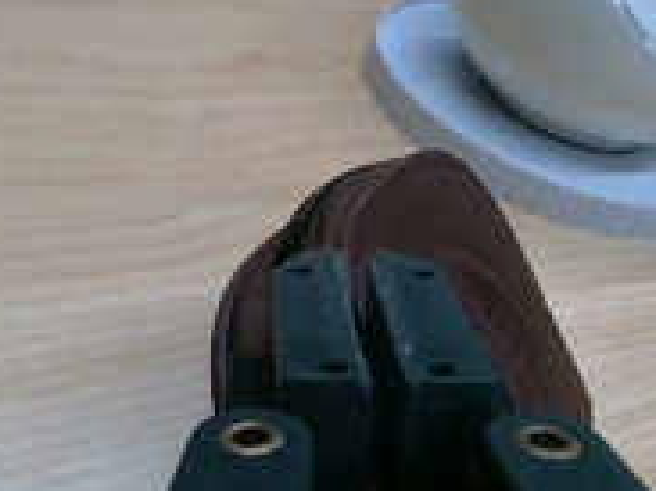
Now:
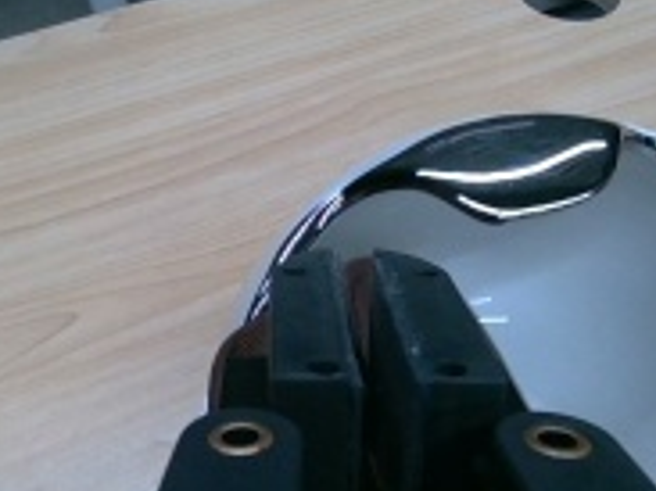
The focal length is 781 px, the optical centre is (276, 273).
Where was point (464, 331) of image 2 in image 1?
on the gripper
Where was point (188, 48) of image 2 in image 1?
out of view
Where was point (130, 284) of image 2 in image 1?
out of view
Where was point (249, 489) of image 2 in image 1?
on the gripper
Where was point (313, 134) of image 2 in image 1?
out of view
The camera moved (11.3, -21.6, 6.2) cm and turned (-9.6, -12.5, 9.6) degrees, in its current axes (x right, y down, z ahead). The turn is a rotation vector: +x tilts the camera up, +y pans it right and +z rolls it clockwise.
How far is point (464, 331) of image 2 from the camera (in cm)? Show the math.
Match in image 1: it moves with the camera, so can't triangulate
Depth ≈ 8.8 cm
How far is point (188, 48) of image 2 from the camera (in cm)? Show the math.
Match in image 1: out of view, so can't triangulate
Depth ≈ 37.1 cm
